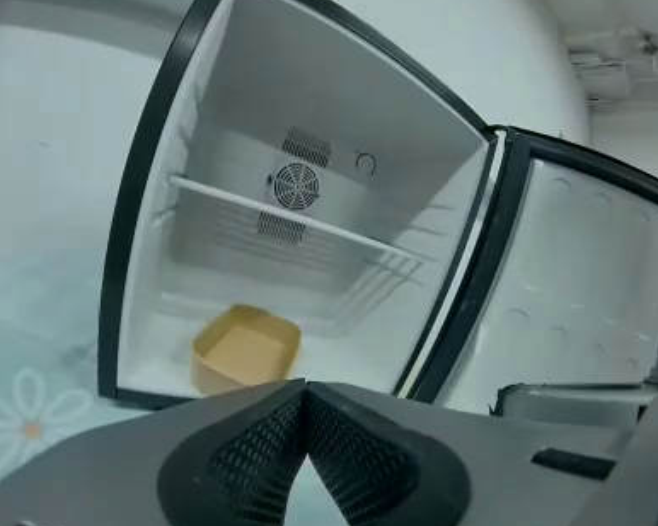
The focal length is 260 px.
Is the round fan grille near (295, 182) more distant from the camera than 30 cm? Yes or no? yes
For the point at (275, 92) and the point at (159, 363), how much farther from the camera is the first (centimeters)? 8.7 cm
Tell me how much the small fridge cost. The photo doesn't show what the fridge cost, so I can't tell.
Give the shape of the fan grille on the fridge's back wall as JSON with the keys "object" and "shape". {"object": "fan grille", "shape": "round"}
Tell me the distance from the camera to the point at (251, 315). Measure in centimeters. 39.0 cm
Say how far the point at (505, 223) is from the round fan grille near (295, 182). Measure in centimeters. 33.0 cm
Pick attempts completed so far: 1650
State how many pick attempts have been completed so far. 1650 pick attempts
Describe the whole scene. A small fridge with a white interior and dark edges stands open, seen at a tilt from behind a gripper. A yellowish tray sits on the fridge floor below a shelf, and the back wall has vents. To the lower left is a pale blue-green surface with a flower pattern.
